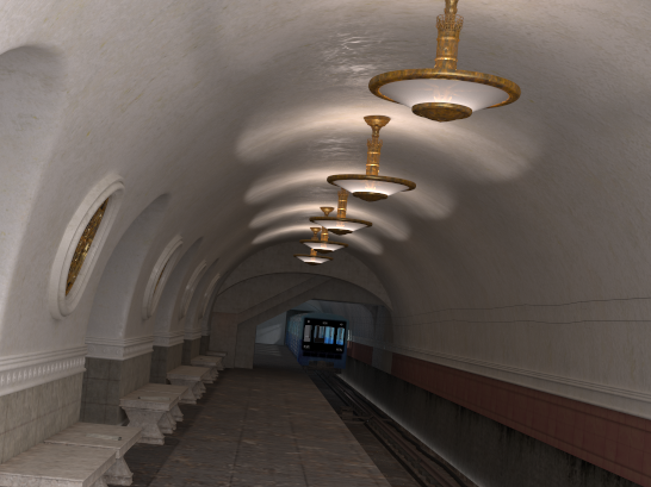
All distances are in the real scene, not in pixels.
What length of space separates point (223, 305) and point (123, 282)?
1951 centimetres

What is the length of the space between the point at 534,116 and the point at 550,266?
12.9ft

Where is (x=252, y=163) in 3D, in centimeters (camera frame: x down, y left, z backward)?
(-102, 94, -1359)

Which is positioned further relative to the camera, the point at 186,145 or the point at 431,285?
the point at 431,285

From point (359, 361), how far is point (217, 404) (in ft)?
82.1

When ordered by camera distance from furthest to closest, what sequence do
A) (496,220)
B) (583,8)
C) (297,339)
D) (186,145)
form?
1. (297,339)
2. (496,220)
3. (186,145)
4. (583,8)

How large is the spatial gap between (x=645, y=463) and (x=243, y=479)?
4028mm

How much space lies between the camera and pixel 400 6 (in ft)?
25.9

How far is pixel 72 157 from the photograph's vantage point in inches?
264

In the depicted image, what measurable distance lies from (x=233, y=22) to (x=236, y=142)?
443 cm

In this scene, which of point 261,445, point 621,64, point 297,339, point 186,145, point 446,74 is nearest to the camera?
point 446,74

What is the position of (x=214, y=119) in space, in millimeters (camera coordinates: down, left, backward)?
(-1127, 1018, -9647)

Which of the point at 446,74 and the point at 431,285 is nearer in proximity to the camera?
the point at 446,74

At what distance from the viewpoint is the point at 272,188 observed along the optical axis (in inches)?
678

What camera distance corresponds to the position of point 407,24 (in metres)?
8.37

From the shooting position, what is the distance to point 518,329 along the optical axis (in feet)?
53.5

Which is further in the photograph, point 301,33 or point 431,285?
point 431,285

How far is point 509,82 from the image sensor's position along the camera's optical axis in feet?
22.7

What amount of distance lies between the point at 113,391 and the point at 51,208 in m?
5.89

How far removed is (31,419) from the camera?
7.65 metres

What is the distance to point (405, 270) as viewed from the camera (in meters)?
25.3

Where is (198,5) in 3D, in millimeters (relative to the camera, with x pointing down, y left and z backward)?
(-1411, 756, -6308)

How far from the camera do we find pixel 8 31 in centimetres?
449
